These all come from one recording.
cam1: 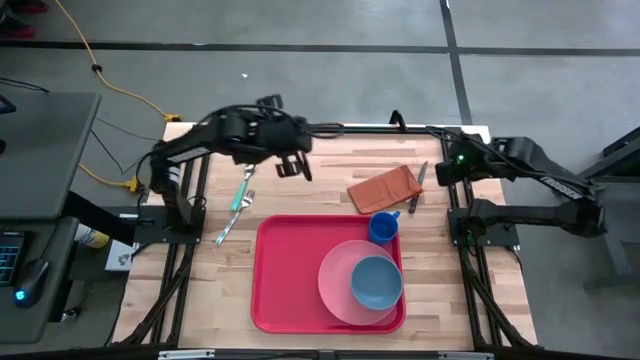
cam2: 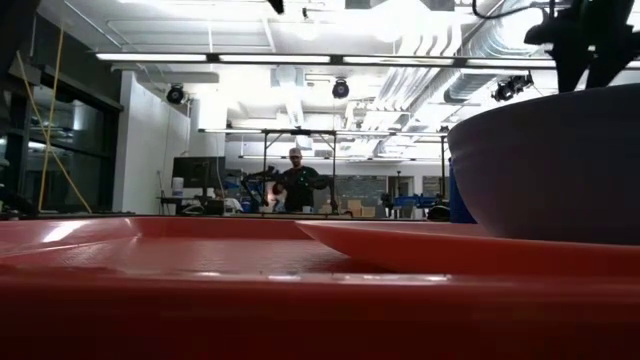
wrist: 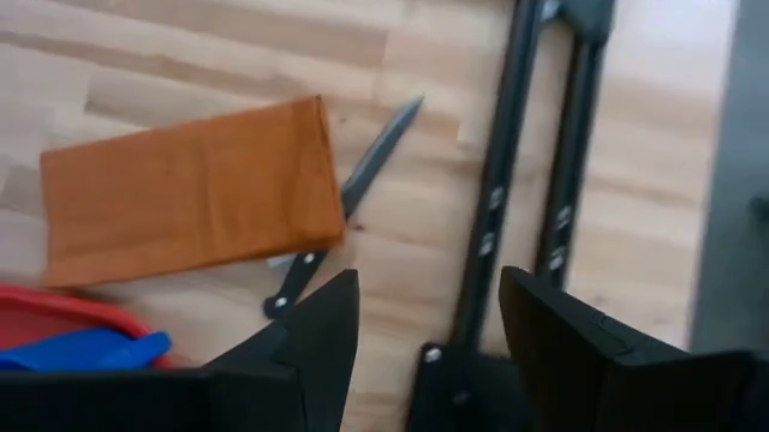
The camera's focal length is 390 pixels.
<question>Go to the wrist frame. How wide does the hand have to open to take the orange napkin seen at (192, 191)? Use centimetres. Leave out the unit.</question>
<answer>11.7</answer>
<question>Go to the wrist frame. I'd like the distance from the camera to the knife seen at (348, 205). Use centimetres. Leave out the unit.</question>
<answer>31.3</answer>
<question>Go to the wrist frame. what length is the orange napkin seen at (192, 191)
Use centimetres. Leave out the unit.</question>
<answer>23.4</answer>
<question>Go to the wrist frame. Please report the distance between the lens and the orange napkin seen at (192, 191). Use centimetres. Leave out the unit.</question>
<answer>30.6</answer>
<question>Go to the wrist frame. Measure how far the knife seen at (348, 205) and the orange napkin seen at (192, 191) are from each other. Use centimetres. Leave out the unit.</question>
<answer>12.4</answer>
